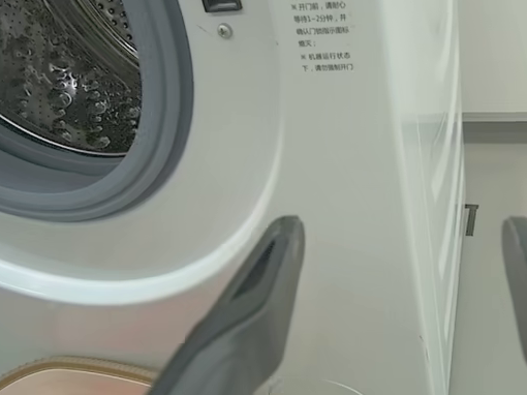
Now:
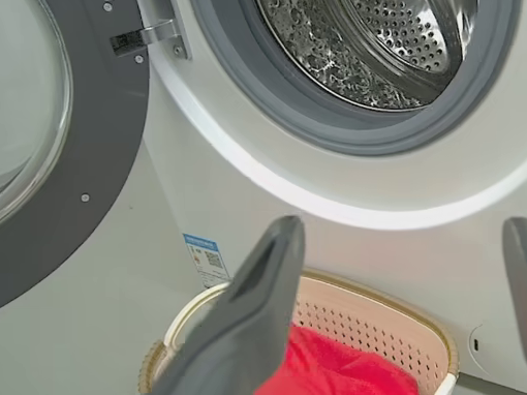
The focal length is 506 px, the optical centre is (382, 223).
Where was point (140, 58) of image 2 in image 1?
out of view
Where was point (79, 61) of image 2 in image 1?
out of view
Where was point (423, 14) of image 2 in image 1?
hidden
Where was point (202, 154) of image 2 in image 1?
out of view
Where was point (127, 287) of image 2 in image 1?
out of view
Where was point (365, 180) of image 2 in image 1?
[93, 248]
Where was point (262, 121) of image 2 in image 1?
out of view
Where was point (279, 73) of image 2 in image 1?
out of view
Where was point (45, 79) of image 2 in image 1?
out of view
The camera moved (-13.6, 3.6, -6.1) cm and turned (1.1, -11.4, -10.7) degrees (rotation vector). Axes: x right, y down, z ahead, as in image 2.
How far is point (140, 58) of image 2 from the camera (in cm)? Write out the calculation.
In image 1: out of view, so can't triangulate
Depth by eye ≈ 49.8 cm
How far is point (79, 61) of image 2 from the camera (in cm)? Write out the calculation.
In image 1: out of view, so can't triangulate
Depth by eye ≈ 44.7 cm
